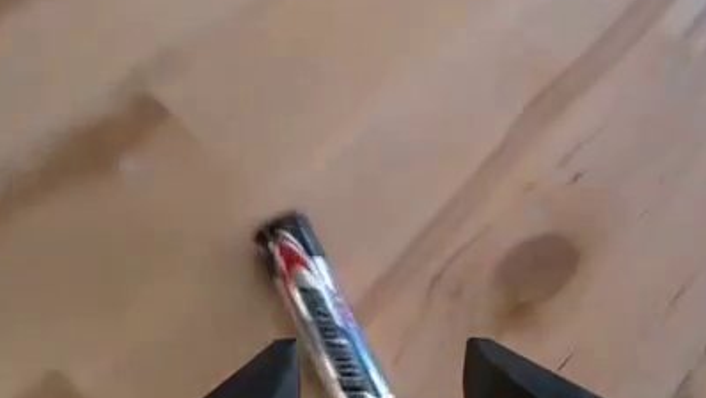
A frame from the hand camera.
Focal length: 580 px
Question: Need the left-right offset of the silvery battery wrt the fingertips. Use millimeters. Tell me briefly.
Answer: For the silvery battery: 13 mm left.

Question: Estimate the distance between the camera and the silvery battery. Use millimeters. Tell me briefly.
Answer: Close to 133 mm.

